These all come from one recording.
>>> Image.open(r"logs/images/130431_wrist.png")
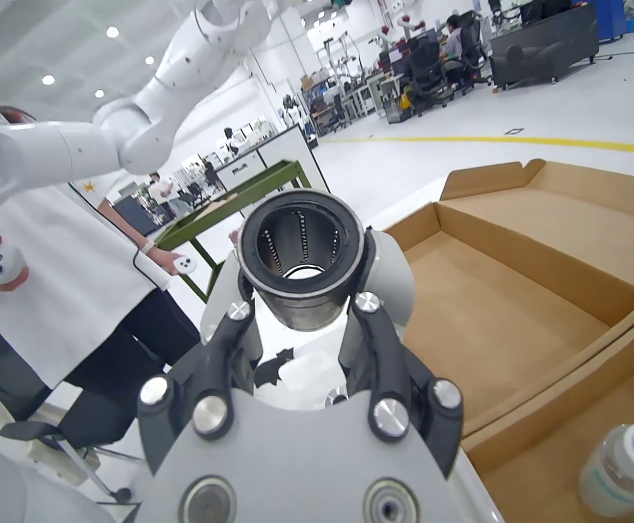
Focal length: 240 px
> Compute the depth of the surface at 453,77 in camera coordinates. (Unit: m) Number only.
3.19
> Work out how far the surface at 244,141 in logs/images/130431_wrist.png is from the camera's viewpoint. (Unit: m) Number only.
5.21
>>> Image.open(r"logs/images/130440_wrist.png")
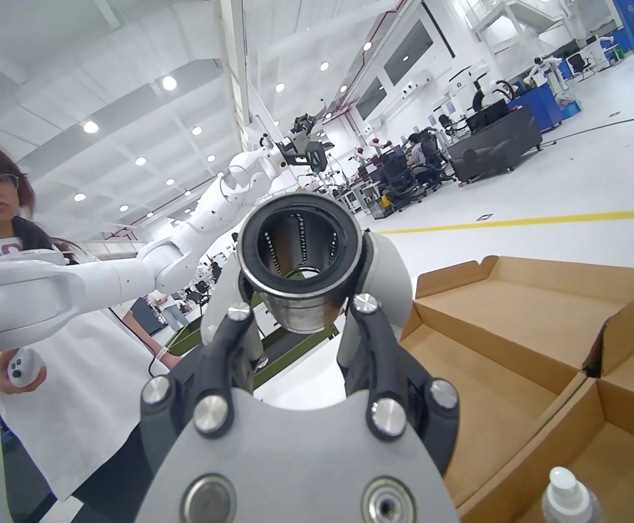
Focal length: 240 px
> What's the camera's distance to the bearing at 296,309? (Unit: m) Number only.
0.10
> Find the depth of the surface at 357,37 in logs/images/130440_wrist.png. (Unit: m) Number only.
4.79
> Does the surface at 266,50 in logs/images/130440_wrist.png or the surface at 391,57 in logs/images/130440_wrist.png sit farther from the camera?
surface at 391,57 in logs/images/130440_wrist.png
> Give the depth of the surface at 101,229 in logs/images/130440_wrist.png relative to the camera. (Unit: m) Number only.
6.18
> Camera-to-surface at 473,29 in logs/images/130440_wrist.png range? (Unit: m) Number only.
3.73
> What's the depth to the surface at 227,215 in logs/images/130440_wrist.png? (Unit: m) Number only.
0.57
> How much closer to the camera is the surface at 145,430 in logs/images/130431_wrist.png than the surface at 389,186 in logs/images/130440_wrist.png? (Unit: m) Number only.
4.13
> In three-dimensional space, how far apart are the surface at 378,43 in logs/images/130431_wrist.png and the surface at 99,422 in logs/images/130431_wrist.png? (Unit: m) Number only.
6.41
